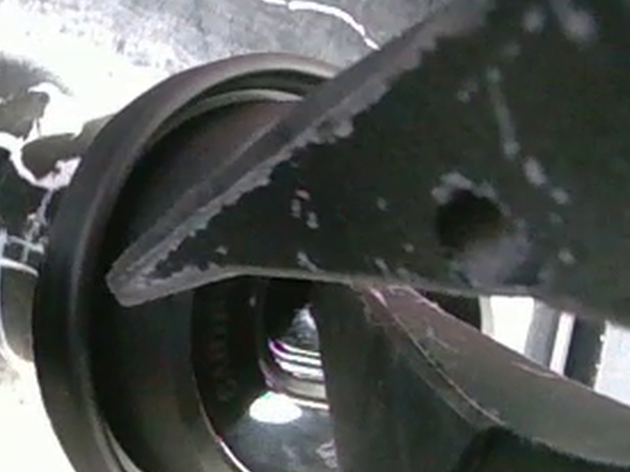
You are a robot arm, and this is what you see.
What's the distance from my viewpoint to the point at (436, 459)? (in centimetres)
9.4 centimetres
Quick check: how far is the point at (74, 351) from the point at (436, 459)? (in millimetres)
59 millimetres
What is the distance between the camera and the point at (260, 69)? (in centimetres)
15.1 centimetres
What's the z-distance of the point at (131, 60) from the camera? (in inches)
9.5 inches
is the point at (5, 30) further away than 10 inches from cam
nope
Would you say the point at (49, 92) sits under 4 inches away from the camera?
nope
